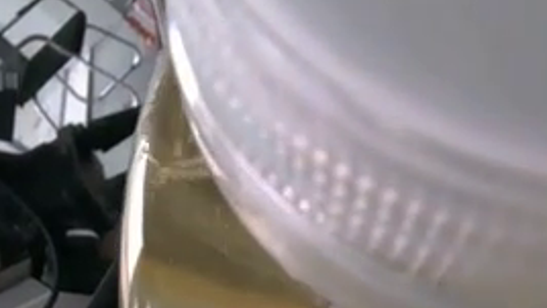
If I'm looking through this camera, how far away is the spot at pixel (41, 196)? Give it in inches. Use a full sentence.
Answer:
Measured from the camera, the spot at pixel (41, 196) is 20.2 inches away.
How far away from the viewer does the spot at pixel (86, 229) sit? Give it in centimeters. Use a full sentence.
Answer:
From the viewpoint of this photo, the spot at pixel (86, 229) is 51.9 centimeters away.
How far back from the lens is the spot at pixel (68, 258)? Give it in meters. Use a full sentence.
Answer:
The range from the camera to the spot at pixel (68, 258) is 0.515 meters.
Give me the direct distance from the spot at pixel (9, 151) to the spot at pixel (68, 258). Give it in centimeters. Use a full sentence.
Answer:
distance from the spot at pixel (9, 151) to the spot at pixel (68, 258) is roughly 9.0 centimeters
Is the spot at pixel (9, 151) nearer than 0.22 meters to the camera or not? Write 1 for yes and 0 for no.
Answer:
0
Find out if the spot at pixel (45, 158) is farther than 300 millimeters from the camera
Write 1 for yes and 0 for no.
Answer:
1
